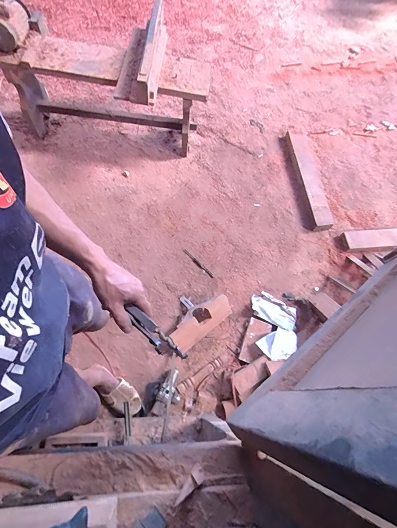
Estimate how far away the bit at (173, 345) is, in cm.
52.0
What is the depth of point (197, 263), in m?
1.450
